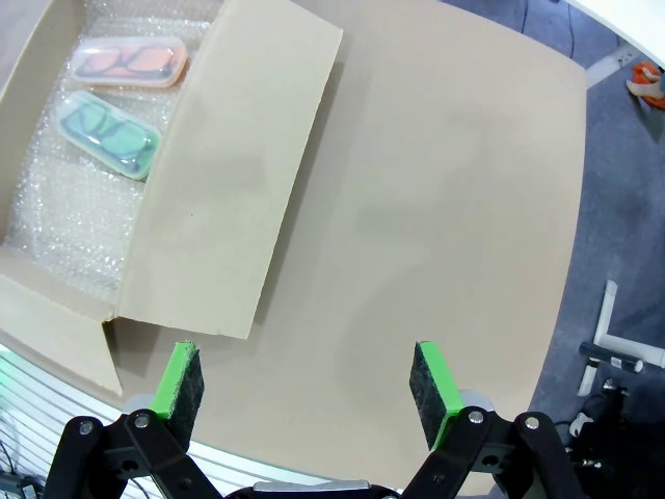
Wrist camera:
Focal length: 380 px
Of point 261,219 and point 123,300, point 261,219 is lower.
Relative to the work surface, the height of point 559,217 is 0.0 centimetres.
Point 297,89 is 4.7 centimetres above the work surface.
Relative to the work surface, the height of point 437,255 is 0.0 centimetres.
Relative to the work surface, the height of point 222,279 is 5.3 centimetres.
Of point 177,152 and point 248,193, point 177,152 is higher.
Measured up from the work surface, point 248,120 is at 6.4 centimetres.
